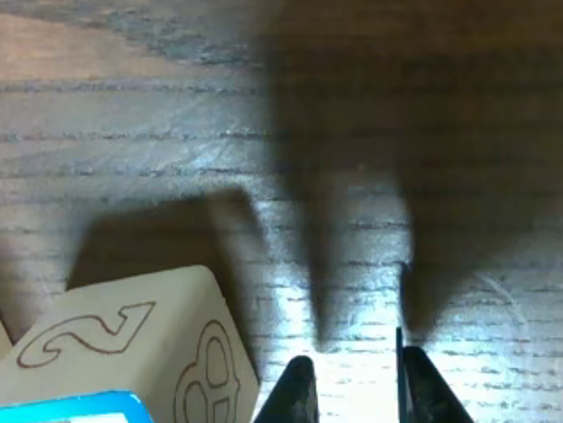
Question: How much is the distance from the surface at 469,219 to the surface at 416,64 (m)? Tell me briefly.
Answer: Straight line: 0.026m.

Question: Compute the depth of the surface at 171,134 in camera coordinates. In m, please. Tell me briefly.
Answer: Looks like 0.092m.

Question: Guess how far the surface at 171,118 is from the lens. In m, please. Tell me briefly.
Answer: I'd say 0.090m.

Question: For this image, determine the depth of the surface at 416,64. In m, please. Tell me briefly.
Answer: It's about 0.079m away.

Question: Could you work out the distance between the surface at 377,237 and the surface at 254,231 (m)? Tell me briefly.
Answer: Approximately 0.020m.

